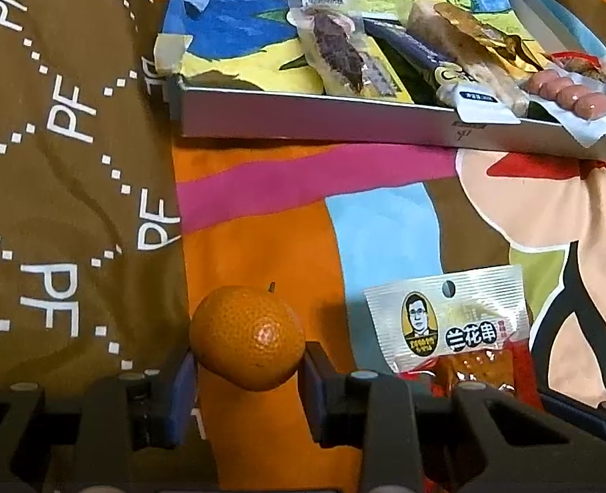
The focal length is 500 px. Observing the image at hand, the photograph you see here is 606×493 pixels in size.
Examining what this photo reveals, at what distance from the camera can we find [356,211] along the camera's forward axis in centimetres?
25.4

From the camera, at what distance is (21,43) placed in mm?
209

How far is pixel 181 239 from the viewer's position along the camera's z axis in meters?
0.237

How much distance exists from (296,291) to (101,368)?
9.3 cm

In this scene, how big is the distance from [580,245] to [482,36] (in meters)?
0.159

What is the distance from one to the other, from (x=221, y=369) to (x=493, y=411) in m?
0.076

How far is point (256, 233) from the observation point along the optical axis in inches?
9.45

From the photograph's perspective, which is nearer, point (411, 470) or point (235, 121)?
point (411, 470)

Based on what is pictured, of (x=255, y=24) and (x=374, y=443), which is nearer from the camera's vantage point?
(x=374, y=443)

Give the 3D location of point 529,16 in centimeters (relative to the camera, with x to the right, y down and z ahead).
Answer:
(24.2, -23.5, 43.7)

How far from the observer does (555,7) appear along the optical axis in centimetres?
42.7

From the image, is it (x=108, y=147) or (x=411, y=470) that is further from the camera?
(x=108, y=147)

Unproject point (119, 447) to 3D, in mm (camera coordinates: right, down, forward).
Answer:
(-29, 33, 72)

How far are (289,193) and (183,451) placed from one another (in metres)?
0.144

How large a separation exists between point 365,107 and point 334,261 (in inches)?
3.36

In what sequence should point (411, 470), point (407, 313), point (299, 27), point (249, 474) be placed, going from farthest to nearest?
point (299, 27) > point (407, 313) > point (249, 474) > point (411, 470)

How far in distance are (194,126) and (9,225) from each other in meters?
0.111

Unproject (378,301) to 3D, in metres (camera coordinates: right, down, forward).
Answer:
(0.031, 0.022, 0.200)

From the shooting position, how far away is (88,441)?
0.072 meters

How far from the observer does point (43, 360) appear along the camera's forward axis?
0.569 ft

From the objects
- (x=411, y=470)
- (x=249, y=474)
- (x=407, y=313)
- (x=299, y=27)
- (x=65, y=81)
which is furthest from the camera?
(x=299, y=27)

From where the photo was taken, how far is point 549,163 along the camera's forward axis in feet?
1.052

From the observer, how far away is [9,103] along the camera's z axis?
0.199m
